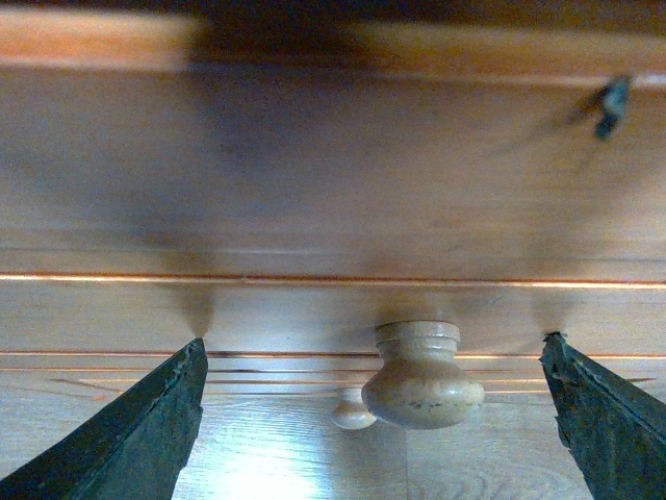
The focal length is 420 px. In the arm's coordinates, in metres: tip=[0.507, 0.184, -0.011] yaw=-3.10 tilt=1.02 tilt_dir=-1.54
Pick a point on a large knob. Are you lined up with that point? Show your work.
Large knob: pixel (421, 376)
Going straight down, the gripper lands at: (366, 348)
Gap right in the picture ≈ 0.010 m
Gap up in the picture ≈ -0.010 m
Picture right, in the arm's axes = (cos(yaw), sin(yaw)) = (cos(-3.10), sin(-3.10)) = (-0.999, -0.042)
Picture up, in the arm's axes = (-sin(yaw), cos(yaw)) = (0.042, -0.999)
Move = gap right * picture right + gap up * picture up = 0.010 * (-0.999, -0.042) + (-0.010) * (0.042, -0.999) = (-0.010, 0.010) m
Target = tip + move = (0.507, 0.184) + (-0.010, 0.010) = (0.497, 0.194) m
Length of the move = sqrt((-0.010)^2 + 0.010^2) = 0.014 m
Lined up (within 0.02 m)? 0.014 < 0.02, so yes
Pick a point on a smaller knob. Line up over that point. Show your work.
Smaller knob: pixel (353, 416)
Going straight down, the gripper lands at: (366, 348)
Gap right in the picture ≈ 0.005 m (measured parallel to the ground, though from here the point appears left of the landing spot)
Gap up in the picture ≈ 0.001 m
Picture right, in the arm's axes = (cos(yaw), sin(yaw)) = (cos(-3.10), sin(-3.10)) = (-0.999, -0.042)
Picture up, in the arm's axes = (-sin(yaw), cos(yaw)) = (0.042, -0.999)
Move = gap right * picture right + gap up * picture up = 0.005 * (-0.999, -0.042) + 0.001 * (0.042, -0.999) = (-0.005, -0.001) m
Target = tip + move = (0.507, 0.184) + (-0.005, -0.001) = (0.502, 0.183) m
Length of the move = sqrt((-0.005)^2 + (-0.001)^2) = 0.005 m
Lined up to begin with (within 0.02 m)? 0.005 < 0.02, so yes
